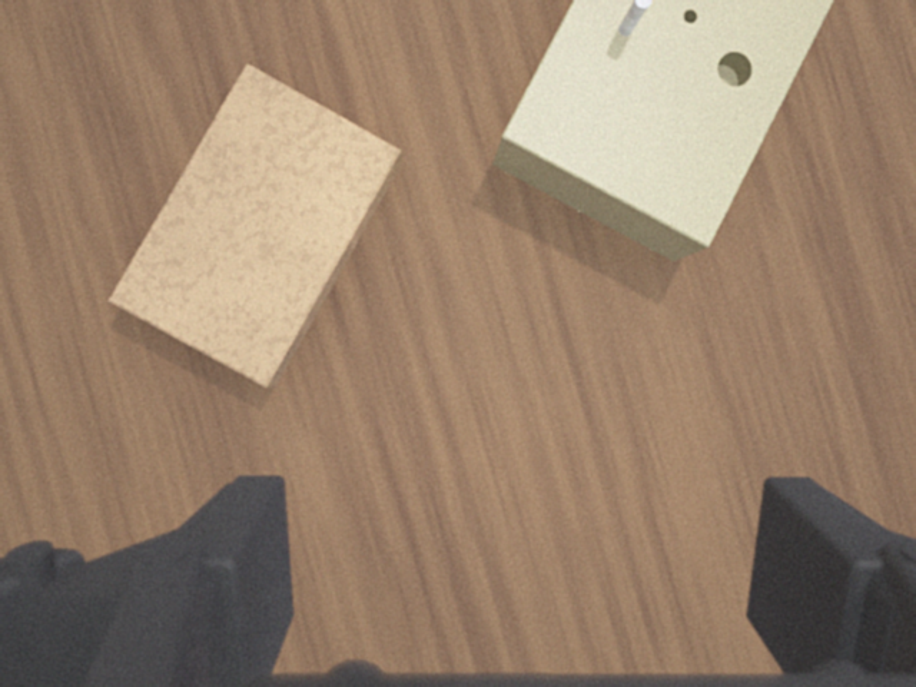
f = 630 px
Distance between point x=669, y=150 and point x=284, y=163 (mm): 111 mm
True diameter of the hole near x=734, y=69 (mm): 10 mm
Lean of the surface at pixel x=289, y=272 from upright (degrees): 90°
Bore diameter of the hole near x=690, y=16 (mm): 4 mm
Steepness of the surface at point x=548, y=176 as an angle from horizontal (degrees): 90°
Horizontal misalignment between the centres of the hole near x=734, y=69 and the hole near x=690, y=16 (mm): 20 mm
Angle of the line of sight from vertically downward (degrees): 3°
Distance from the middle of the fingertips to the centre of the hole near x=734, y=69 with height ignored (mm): 133 mm
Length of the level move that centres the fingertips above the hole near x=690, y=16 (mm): 139 mm
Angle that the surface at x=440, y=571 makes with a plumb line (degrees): 90°
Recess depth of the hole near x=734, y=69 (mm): 8 mm
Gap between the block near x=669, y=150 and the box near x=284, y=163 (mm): 29 mm
